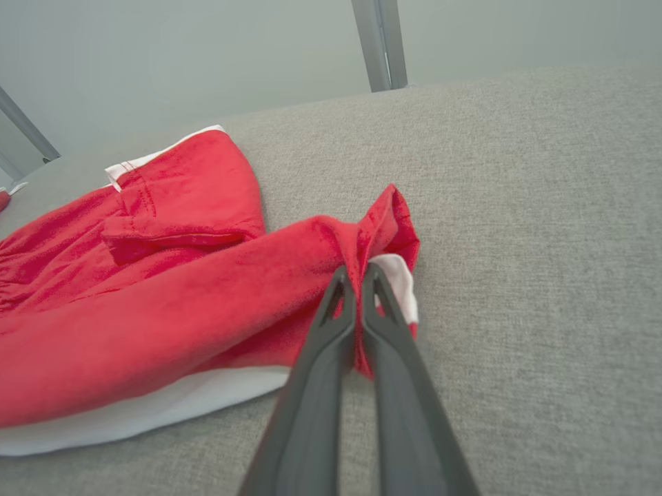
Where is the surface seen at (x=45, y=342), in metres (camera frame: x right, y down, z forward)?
(-0.112, 0.037, 0.136)

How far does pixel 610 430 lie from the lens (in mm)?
98

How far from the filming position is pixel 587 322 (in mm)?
120

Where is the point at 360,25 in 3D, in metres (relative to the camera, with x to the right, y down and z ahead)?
(0.051, -0.387, 0.580)

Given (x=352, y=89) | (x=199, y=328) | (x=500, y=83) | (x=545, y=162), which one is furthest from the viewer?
(x=352, y=89)

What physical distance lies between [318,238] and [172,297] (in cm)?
6.0

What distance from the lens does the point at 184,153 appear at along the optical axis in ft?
0.94

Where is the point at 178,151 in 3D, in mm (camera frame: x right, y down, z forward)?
(-126, -81, 286)

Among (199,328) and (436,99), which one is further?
(436,99)

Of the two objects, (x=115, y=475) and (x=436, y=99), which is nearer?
(x=115, y=475)

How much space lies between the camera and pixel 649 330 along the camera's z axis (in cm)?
11.2

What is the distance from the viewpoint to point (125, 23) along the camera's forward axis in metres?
0.68

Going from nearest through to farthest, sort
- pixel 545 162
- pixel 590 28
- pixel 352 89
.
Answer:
pixel 545 162
pixel 590 28
pixel 352 89

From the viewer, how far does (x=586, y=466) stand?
95 mm

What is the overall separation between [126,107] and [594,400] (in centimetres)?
100.6

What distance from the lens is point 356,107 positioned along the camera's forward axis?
0.32 metres

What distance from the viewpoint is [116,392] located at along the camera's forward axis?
123 mm

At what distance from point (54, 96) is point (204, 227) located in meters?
0.99

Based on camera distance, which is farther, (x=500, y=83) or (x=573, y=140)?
(x=500, y=83)

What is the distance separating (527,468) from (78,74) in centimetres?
106.0

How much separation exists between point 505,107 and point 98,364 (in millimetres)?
278

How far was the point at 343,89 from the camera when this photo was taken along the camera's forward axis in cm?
66.4

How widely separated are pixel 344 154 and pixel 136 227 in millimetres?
143
